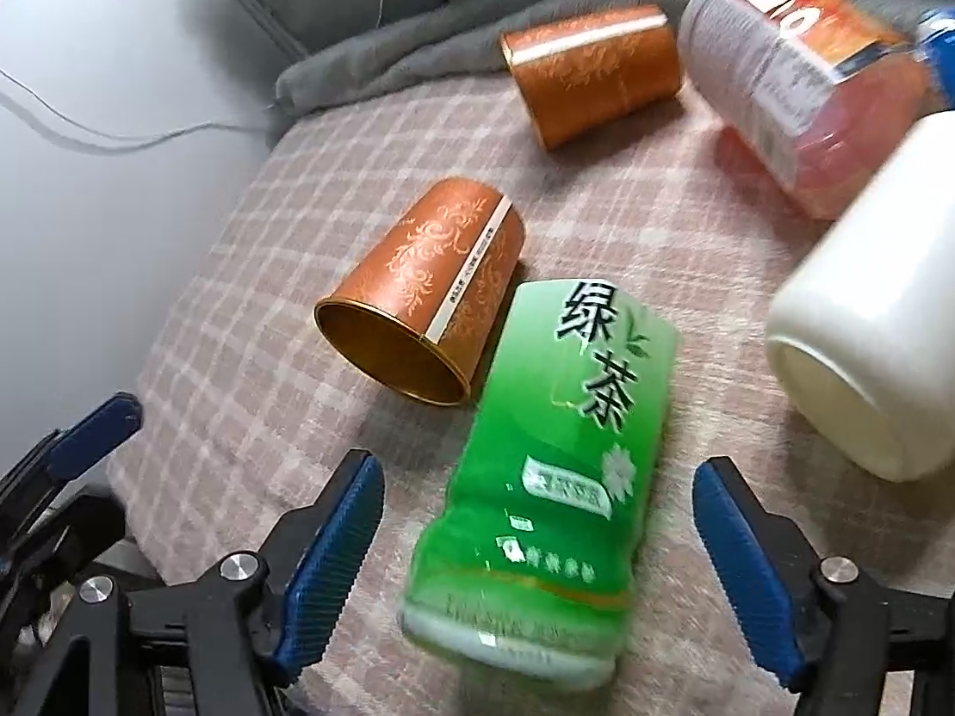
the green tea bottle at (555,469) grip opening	5.3 cm
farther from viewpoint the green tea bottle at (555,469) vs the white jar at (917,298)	the green tea bottle
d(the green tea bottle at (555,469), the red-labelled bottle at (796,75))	14.5 cm
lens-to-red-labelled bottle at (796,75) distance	14.5 cm
